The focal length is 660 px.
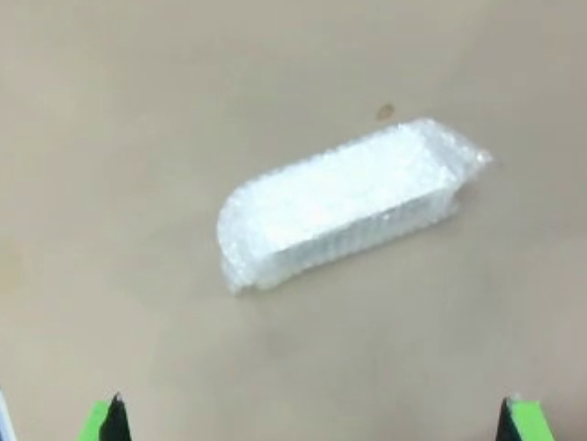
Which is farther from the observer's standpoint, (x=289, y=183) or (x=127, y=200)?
(x=127, y=200)

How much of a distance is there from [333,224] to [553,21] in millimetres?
294

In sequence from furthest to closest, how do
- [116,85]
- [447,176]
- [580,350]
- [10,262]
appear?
[116,85], [10,262], [580,350], [447,176]

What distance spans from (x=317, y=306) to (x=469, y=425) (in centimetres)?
13.7

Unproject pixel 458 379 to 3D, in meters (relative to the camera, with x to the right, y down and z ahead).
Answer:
(0.116, 0.111, 0.448)

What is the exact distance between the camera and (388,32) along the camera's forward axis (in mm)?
533

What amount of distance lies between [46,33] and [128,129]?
13.6cm

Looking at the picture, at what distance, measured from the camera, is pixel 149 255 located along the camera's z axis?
48.9 centimetres

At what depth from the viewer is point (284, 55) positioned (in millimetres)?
533

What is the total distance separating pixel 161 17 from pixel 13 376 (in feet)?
1.06

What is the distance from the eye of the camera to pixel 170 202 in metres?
0.50

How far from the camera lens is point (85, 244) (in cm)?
49.5

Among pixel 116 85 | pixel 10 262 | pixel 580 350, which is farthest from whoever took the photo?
pixel 116 85

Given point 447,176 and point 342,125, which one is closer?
point 447,176

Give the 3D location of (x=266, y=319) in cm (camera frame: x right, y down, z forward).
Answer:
(-1.9, 7.0, 46.9)

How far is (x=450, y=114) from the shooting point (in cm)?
50.8

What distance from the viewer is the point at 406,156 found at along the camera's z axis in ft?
1.37

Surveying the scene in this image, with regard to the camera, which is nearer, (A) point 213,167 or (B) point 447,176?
(B) point 447,176

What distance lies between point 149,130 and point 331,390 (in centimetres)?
24.7

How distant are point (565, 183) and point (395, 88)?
0.15m

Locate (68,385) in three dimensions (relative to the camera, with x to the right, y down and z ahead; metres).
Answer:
(-0.166, 0.122, 0.463)

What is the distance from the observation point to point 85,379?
46.3 centimetres

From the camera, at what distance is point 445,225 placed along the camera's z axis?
0.48 m
